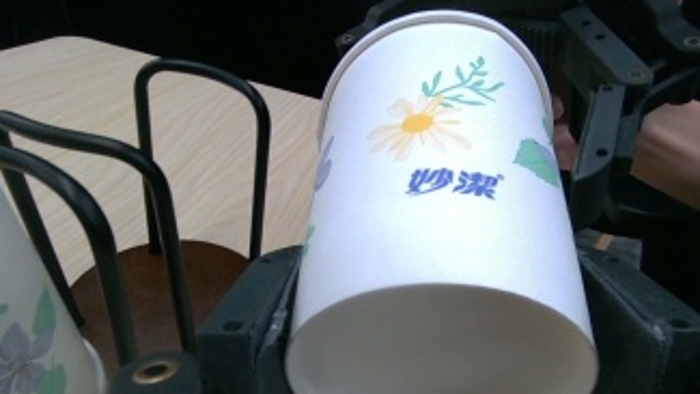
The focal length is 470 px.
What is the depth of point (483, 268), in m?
0.063
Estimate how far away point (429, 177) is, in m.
0.073
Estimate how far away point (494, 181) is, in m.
0.073
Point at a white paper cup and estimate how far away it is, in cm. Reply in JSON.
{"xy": [442, 356], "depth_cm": 7.3}
